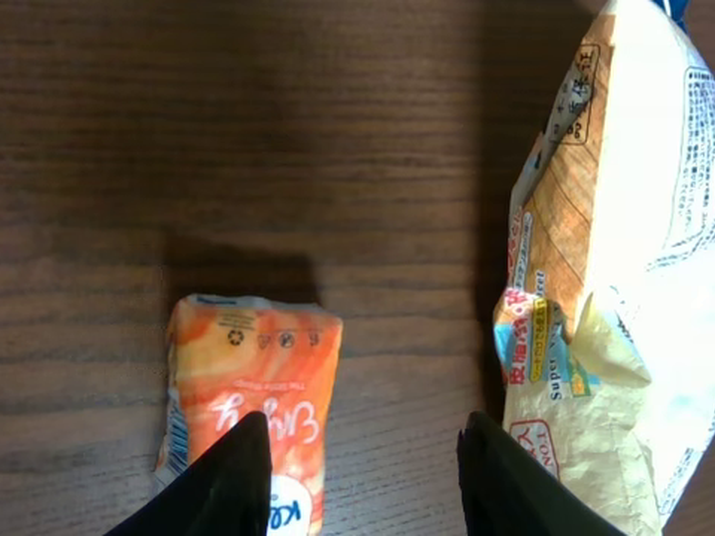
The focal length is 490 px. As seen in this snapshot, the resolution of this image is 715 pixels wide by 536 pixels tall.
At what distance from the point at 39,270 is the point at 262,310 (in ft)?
0.244

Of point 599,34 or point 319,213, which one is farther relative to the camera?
point 319,213

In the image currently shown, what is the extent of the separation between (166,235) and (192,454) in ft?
0.238

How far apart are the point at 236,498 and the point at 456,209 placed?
150 mm

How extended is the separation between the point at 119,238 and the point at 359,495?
5.05 inches

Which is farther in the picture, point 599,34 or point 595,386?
point 595,386

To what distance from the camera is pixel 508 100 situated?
20.4 centimetres

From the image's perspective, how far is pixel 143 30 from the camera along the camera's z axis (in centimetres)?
16.3

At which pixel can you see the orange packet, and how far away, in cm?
(250,395), 14.0 cm

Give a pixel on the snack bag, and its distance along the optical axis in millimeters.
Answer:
(641, 255), 148 millimeters

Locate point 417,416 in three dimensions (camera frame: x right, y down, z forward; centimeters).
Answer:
(2.4, 5.9, 19.2)

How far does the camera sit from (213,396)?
0.137 metres

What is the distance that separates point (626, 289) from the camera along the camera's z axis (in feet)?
0.523

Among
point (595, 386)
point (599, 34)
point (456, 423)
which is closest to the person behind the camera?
point (599, 34)

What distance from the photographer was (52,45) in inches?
6.13

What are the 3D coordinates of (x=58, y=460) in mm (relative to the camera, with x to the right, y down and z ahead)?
(-97, 62, 156)

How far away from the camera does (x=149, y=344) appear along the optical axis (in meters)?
0.163

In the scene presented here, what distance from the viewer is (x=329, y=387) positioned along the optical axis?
15.1cm

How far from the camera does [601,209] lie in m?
0.138
